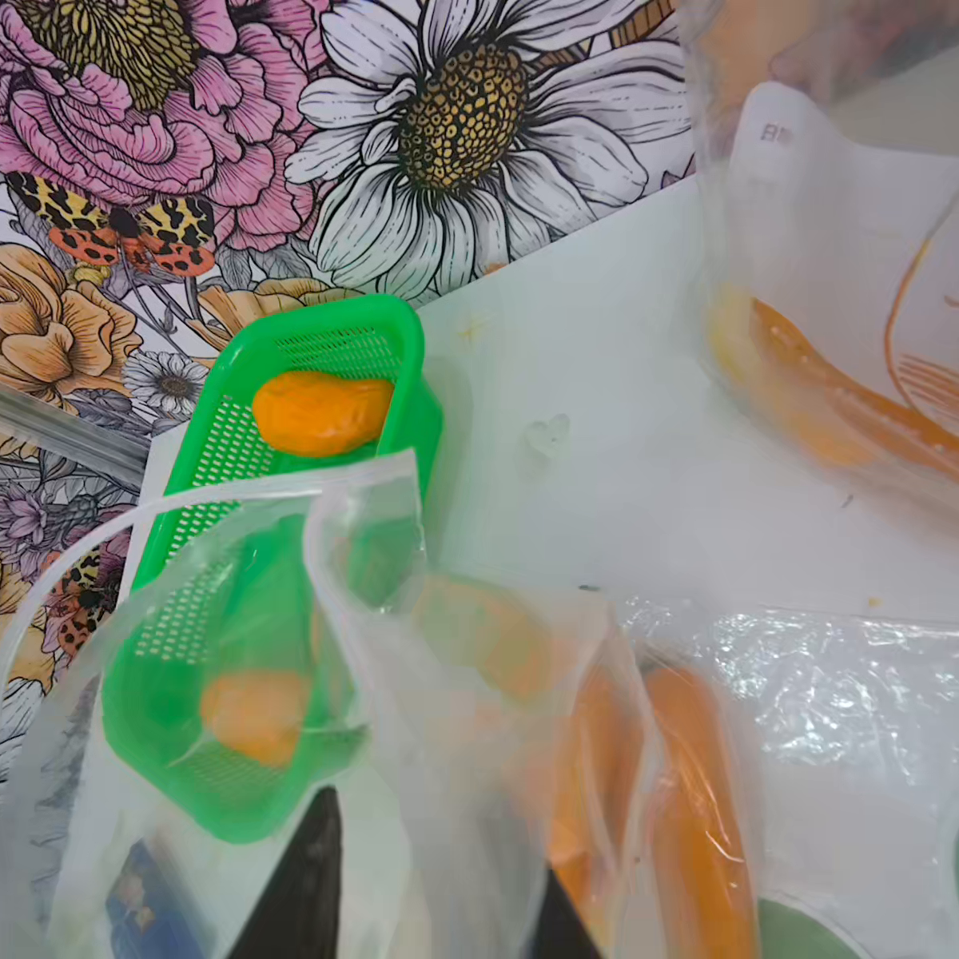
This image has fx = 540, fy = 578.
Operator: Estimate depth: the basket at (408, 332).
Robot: roughly 15.2 in
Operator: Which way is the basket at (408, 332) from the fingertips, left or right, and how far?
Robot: 0.2 in left
